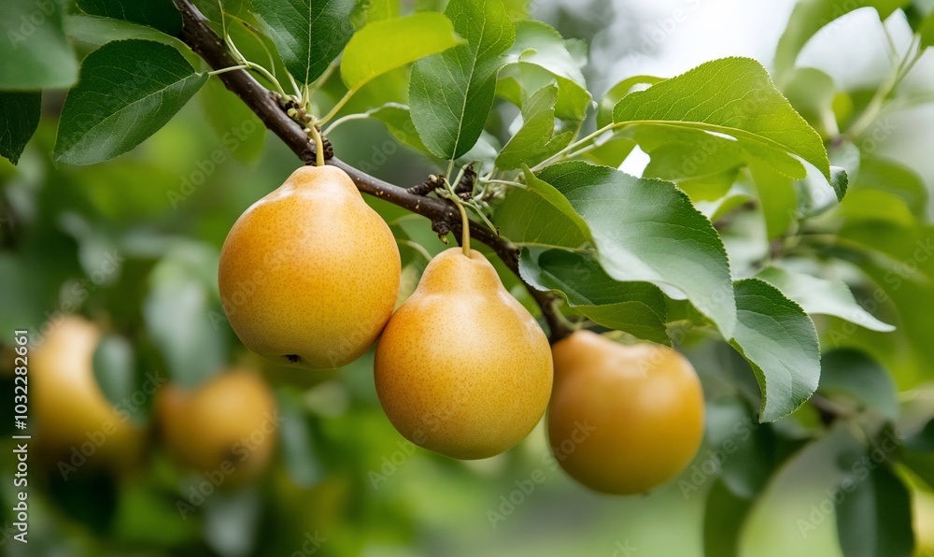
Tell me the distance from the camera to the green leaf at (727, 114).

about 413 mm

